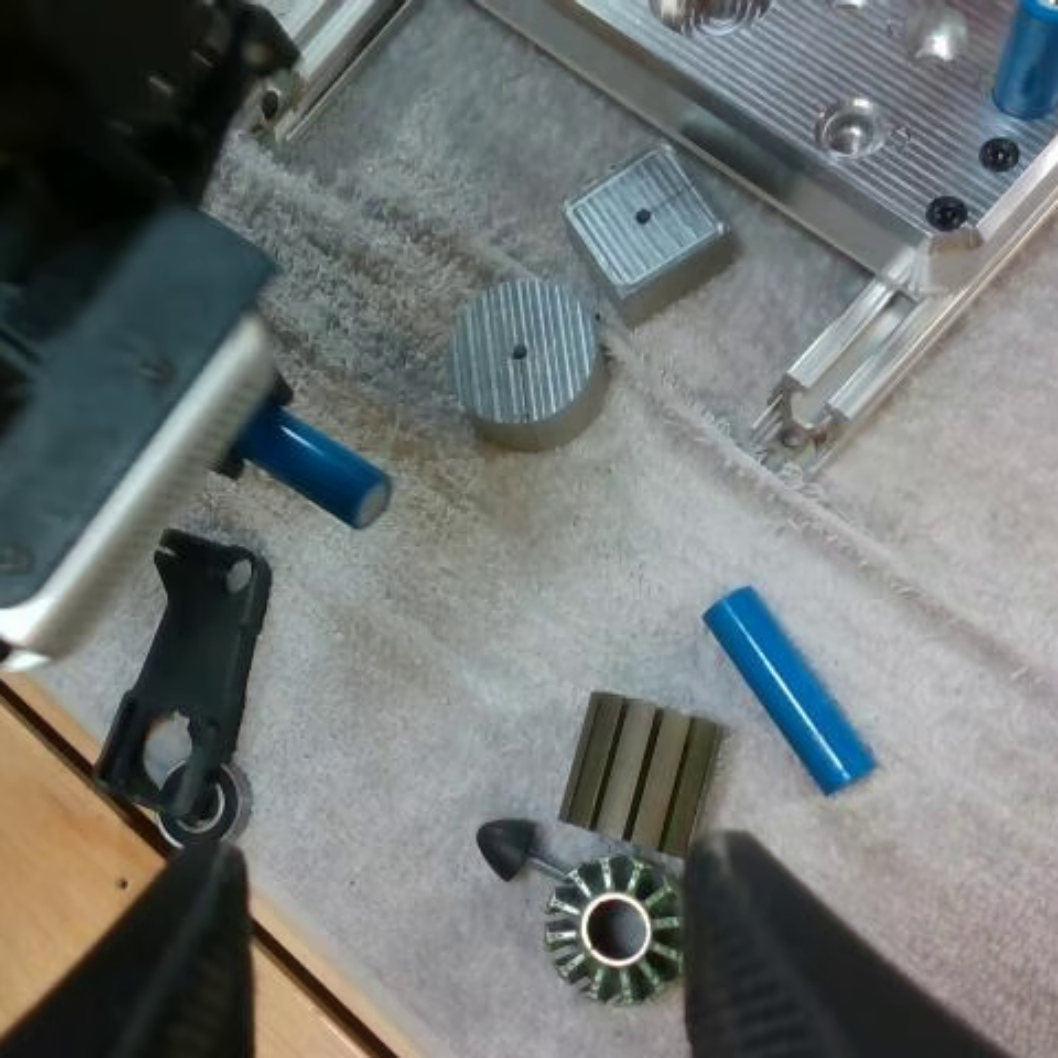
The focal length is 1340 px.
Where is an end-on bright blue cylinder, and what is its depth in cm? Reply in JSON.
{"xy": [307, 461], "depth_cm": 36.6}
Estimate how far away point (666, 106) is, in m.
0.428
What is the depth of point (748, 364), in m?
0.439
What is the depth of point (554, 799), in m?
0.424
